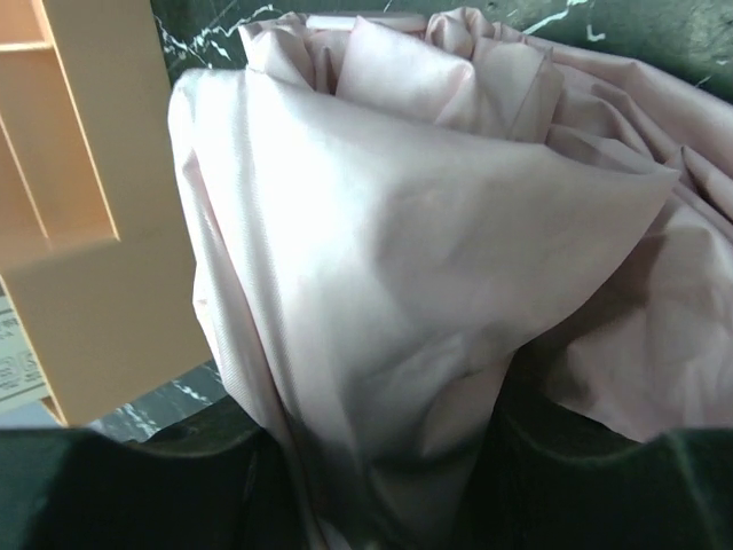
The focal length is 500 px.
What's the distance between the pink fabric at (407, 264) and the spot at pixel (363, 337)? 0.013 m
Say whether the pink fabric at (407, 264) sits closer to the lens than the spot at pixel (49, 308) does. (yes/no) Yes
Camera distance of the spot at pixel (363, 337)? 0.074 m
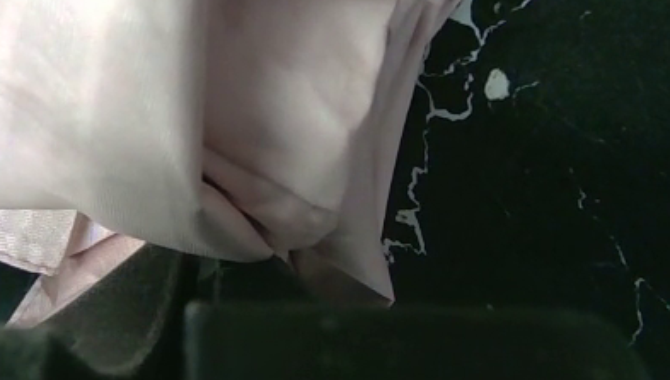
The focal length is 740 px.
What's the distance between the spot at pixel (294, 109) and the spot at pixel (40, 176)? 0.034 m
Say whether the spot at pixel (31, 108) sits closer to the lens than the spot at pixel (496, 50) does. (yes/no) Yes
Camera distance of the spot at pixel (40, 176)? 0.092 m
